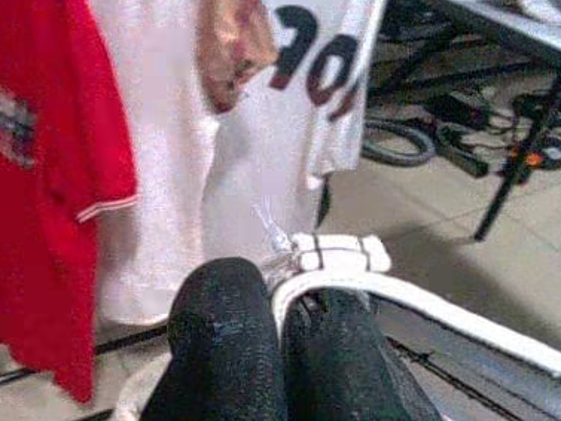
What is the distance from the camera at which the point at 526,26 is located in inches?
26.38

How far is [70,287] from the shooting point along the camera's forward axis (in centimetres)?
68.2

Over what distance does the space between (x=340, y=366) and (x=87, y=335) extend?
74.2 cm

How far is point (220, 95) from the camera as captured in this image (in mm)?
653

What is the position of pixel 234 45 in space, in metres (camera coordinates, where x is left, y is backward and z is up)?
(0.047, -0.610, 0.164)

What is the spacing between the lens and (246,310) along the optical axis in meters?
0.073

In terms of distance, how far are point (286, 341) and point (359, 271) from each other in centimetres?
2.7

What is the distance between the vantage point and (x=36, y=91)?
0.555 meters

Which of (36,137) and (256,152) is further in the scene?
(256,152)

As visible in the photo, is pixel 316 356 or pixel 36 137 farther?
pixel 36 137

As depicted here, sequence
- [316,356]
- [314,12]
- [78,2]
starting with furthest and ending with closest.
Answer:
[314,12], [78,2], [316,356]

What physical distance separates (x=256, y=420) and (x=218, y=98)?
0.618m

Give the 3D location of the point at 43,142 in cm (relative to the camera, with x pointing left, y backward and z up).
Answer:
(23.2, -57.7, 6.7)

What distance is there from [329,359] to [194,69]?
0.604 metres

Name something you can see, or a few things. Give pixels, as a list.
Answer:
- white hem (334, 256)

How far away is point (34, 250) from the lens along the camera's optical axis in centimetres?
67.0

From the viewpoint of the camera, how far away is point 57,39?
52.1 centimetres

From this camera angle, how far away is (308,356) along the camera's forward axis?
0.073 metres
